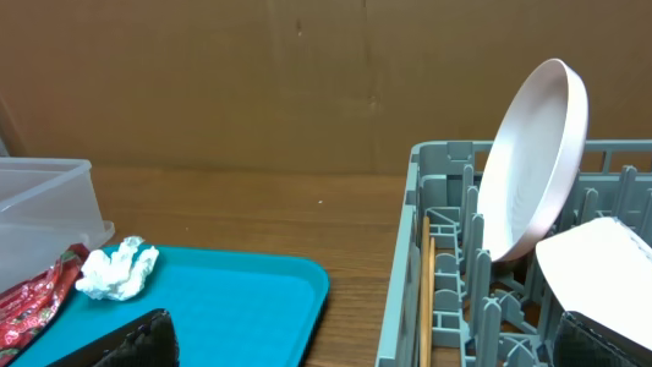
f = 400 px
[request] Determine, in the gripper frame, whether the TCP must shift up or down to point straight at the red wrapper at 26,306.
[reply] down
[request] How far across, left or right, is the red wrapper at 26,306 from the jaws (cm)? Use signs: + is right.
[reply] -31
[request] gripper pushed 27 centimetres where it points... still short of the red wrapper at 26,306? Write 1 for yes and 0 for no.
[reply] 0
